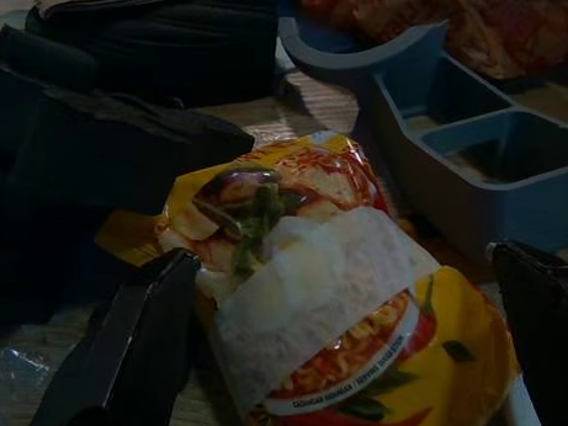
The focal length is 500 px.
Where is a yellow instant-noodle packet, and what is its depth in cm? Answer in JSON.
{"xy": [367, 362], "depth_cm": 11.0}
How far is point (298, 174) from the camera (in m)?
0.135
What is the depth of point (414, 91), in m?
0.205
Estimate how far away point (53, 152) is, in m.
0.111
